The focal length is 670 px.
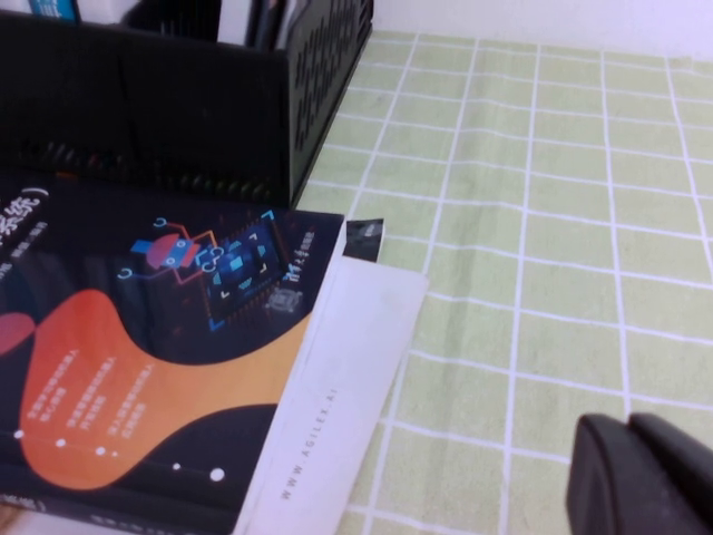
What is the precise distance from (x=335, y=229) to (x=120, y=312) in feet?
0.356

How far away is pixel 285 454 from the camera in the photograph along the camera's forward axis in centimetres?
25.5

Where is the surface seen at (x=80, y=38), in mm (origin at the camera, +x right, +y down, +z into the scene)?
(-126, -113, 322)

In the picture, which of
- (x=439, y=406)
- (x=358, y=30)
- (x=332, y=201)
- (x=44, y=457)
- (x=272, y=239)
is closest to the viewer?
(x=44, y=457)

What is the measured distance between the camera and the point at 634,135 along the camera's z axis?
1.465ft

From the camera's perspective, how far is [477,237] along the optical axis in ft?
1.203

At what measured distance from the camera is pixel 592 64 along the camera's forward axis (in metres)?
0.517

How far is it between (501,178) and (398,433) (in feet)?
0.636

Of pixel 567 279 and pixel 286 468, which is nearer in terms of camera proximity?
pixel 286 468

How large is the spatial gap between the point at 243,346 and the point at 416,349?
7.9 centimetres

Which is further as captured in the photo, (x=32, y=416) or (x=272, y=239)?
(x=272, y=239)

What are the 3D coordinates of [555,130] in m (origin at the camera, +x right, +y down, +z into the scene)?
(0.138, -0.096, 0.449)

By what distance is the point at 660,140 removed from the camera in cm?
44.3

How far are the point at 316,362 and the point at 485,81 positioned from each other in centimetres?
29.7

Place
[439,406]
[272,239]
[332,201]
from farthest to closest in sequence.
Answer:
[332,201], [272,239], [439,406]

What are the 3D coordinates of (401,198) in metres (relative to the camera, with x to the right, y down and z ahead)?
(0.032, -0.045, 0.392)

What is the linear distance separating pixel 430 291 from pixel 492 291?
0.103 ft

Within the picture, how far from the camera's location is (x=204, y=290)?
302mm

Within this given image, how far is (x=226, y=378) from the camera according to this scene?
0.886ft

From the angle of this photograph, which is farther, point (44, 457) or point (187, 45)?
point (187, 45)

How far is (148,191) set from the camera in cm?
35.0

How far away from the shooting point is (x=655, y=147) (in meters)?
0.437

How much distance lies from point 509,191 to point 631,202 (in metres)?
0.069
